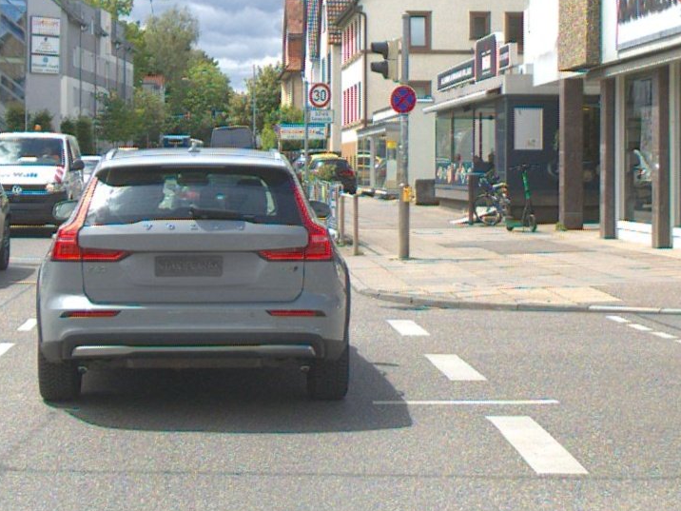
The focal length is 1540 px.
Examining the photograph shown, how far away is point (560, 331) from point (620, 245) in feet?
39.4

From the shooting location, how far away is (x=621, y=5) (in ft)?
82.1

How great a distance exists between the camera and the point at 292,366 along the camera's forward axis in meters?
9.02

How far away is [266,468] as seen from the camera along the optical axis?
7.34m

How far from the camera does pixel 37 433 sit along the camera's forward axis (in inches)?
321

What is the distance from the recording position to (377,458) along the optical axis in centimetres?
756

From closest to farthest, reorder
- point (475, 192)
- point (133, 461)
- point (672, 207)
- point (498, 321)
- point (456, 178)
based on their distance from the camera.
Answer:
point (133, 461) < point (498, 321) < point (672, 207) < point (475, 192) < point (456, 178)

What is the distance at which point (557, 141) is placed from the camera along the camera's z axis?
34093 mm

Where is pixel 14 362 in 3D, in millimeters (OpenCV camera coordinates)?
(-2310, 722, 10842)

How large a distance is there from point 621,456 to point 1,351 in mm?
5418

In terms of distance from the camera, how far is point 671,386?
9.81 m

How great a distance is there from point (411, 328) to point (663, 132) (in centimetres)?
1188

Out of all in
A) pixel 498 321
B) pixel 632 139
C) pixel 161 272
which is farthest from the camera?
pixel 632 139

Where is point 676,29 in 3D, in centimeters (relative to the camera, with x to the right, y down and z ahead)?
(482, -311, 2227)

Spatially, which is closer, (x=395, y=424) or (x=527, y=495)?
(x=527, y=495)

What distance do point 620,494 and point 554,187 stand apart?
27.6m

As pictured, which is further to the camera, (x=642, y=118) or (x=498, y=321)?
(x=642, y=118)

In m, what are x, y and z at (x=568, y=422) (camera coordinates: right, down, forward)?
(1.24, 0.86, 8.59)

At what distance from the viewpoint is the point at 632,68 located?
82.4 ft

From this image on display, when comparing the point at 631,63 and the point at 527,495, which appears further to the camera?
the point at 631,63

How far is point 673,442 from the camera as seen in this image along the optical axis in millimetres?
7988

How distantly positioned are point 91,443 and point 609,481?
102 inches

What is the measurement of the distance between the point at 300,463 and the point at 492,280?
1092cm
